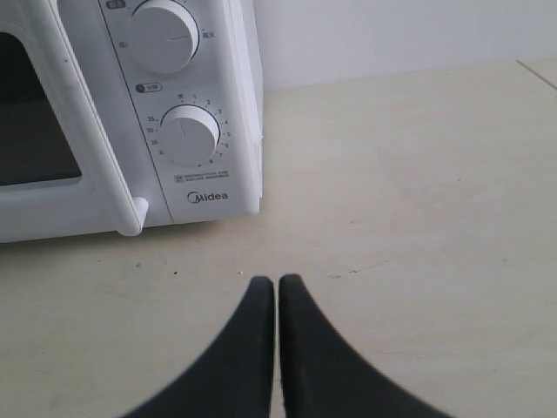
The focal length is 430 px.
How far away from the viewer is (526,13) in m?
0.62

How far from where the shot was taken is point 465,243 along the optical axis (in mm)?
363

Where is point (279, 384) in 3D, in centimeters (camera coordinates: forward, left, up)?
(10.1, -0.1, -4.6)

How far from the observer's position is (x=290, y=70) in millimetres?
657

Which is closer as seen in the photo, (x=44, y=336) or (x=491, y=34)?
(x=44, y=336)

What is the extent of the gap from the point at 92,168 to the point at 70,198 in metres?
0.06

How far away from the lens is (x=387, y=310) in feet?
1.04

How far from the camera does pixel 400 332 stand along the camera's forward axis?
30.1 centimetres

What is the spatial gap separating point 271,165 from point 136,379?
0.27 meters

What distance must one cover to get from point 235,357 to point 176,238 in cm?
34.7

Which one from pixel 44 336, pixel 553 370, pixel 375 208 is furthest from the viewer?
pixel 375 208

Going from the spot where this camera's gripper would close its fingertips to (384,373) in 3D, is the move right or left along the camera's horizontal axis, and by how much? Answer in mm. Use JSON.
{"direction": "right", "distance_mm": 70}

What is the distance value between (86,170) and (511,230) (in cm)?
35.6

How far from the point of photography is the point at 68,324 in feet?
1.12

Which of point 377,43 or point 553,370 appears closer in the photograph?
point 553,370

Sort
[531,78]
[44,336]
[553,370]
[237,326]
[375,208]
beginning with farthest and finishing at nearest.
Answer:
[531,78], [375,208], [44,336], [553,370], [237,326]

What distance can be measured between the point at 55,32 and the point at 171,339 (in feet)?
0.72

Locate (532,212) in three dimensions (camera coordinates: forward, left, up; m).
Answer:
(0.384, -0.226, -0.020)

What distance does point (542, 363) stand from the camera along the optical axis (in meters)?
0.27

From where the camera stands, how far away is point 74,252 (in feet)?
1.35

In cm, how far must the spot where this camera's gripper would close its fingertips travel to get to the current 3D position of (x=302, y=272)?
24.1

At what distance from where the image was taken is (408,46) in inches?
25.22

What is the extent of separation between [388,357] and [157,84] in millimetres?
248

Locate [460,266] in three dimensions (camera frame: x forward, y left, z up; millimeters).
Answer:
(343, -146, -60)

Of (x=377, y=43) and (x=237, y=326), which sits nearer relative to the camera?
(x=237, y=326)

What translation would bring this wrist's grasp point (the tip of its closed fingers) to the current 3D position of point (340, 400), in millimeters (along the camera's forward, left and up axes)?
(-58, -10, 2)

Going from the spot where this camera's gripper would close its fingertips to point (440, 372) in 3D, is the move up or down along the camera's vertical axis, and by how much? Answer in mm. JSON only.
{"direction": "down", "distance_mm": 83}
